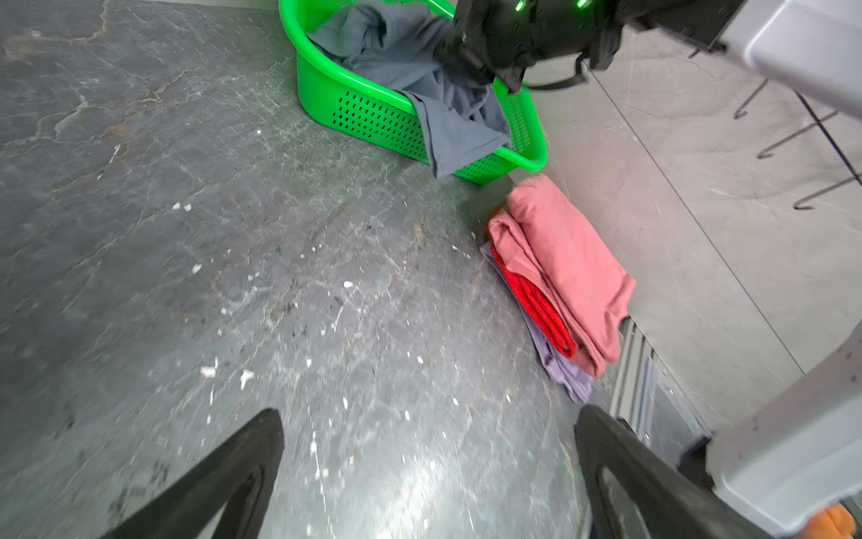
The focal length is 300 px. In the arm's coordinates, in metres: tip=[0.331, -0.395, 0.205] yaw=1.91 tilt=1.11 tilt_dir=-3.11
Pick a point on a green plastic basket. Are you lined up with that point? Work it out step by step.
Green plastic basket: pixel (357, 107)
Going straight down, the gripper lands at: (301, 449)
Offset right in the picture ≈ -0.019 m (as if seen from straight overhead; perspective puts the point's pixel right of the landing spot)
Offset up in the picture ≈ 0.292 m
Picture right, in the arm's axes = (cos(yaw), sin(yaw)) = (cos(1.91), sin(1.91)) = (-0.333, 0.943)
Picture up, in the arm's axes = (-sin(yaw), cos(yaw)) = (-0.943, -0.333)
Move = offset right × picture right + offset up × picture up = -0.019 × (-0.333, 0.943) + 0.292 × (-0.943, -0.333) = (-0.269, -0.115) m
New position = tip + move = (0.331, -0.395) + (-0.269, -0.115) = (0.062, -0.510) m
Length of the move = √((-0.269)² + (-0.115)²) = 0.293 m
Lined up (within 0.02 m)? 0.293 ≥ 0.02, so no
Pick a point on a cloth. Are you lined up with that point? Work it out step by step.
Cloth: pixel (381, 40)
Going straight down, the gripper lands at: (301, 449)
Offset right in the picture ≈ -0.010 m (as if seen from straight overhead; perspective puts the point's pixel right of the landing spot)
Offset up in the picture ≈ 0.390 m
Picture right, in the arm's axes = (cos(yaw), sin(yaw)) = (cos(1.91), sin(1.91)) = (-0.333, 0.943)
Picture up, in the arm's axes = (-sin(yaw), cos(yaw)) = (-0.943, -0.333)
Move = offset right × picture right + offset up × picture up = -0.010 × (-0.333, 0.943) + 0.390 × (-0.943, -0.333) = (-0.364, -0.139) m
New position = tip + move = (0.331, -0.395) + (-0.364, -0.139) = (-0.033, -0.534) m
Length of the move = √((-0.364)² + (-0.139)²) = 0.390 m
Lined up (within 0.02 m)? 0.390 ≥ 0.02, so no
